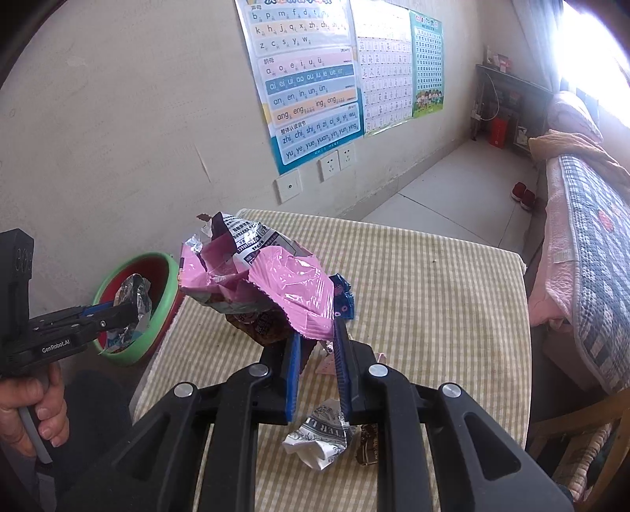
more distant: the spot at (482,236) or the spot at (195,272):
The spot at (482,236)
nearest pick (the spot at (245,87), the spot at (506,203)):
The spot at (245,87)
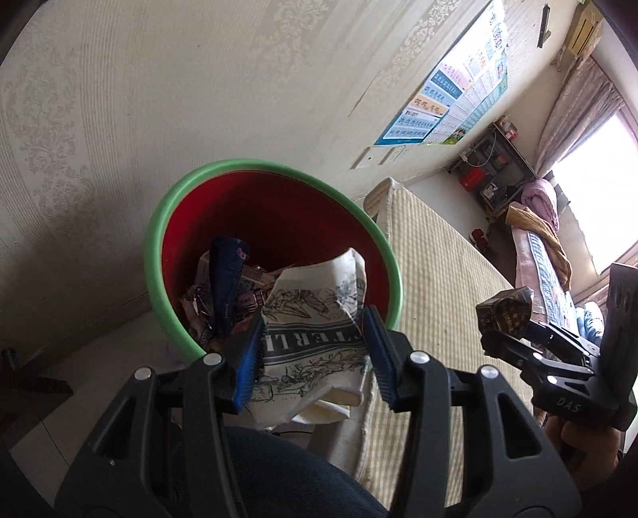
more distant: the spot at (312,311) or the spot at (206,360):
The spot at (312,311)
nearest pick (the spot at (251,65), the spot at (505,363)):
The spot at (251,65)
